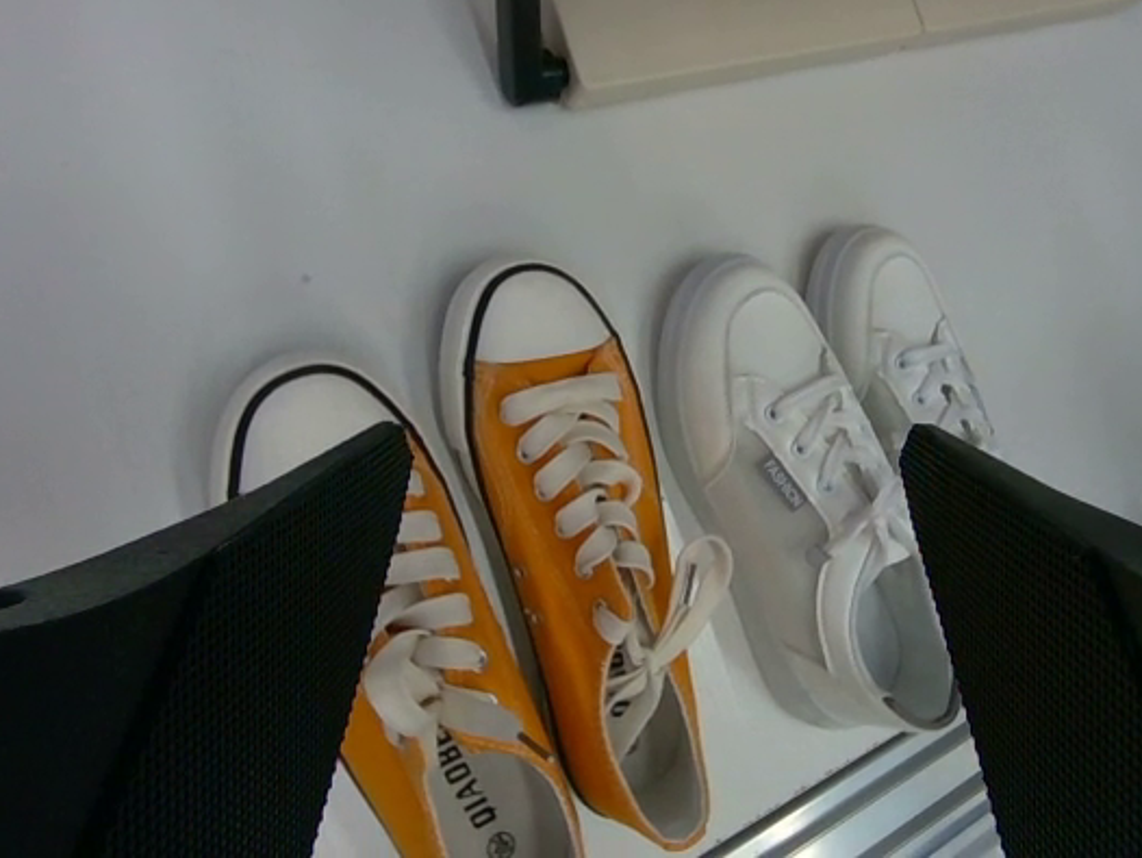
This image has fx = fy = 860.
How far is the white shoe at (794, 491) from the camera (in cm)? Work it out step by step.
Actual span ≈ 22.9 cm
Endpoints: (698, 267), (895, 728)
Span in pixels = √((895 − 698)² + (728 − 267)²) = 501 px
Distance = focal length × actual span ÷ span in pixels = 860 × 22.9 ÷ 501 = 39.3 cm
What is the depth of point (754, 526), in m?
0.393
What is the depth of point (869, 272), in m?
0.444
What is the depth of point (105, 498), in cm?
32.3
